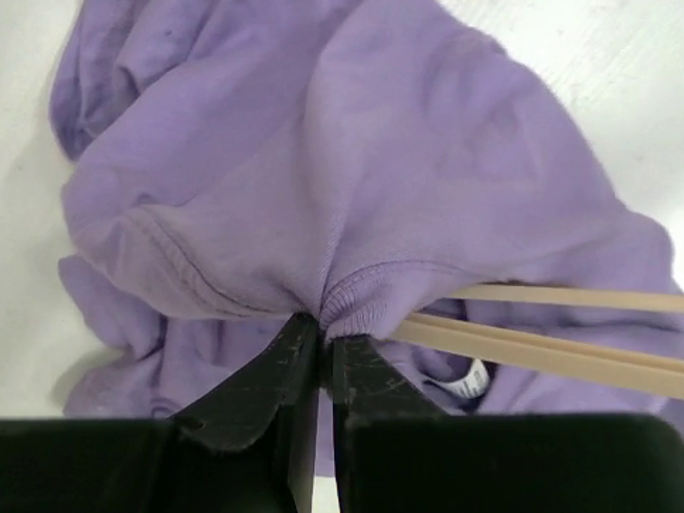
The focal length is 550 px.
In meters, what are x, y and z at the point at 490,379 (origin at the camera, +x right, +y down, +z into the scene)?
(0.067, 0.056, 0.247)

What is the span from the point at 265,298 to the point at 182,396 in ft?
0.456

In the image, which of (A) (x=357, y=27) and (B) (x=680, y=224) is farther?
(B) (x=680, y=224)

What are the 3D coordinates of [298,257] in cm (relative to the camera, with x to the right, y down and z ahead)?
(-1.2, 0.0, 15.3)

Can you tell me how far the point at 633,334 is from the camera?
0.849 ft

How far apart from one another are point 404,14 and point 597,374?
18.4 centimetres

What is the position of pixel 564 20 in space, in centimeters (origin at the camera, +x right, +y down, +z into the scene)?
(11.6, -12.3, 28.5)

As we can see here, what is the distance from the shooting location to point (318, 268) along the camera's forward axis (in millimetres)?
145

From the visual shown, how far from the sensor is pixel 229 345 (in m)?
0.258

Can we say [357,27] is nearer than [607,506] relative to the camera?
No

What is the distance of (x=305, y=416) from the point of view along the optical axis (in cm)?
10.1

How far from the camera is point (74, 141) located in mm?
251

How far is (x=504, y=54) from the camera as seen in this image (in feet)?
0.876

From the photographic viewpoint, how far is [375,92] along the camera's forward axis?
210mm

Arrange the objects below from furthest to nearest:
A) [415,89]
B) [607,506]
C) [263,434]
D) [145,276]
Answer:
[415,89], [145,276], [263,434], [607,506]

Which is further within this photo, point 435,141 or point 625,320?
point 625,320

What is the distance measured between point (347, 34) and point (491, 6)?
0.096m

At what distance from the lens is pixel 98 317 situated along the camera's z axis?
10.51 inches

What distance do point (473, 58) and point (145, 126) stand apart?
0.146m

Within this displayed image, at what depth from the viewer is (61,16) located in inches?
9.59

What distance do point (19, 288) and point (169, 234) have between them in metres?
0.130

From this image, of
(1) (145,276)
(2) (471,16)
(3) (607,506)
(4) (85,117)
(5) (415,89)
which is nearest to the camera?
(3) (607,506)

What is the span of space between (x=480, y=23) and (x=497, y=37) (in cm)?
1.2
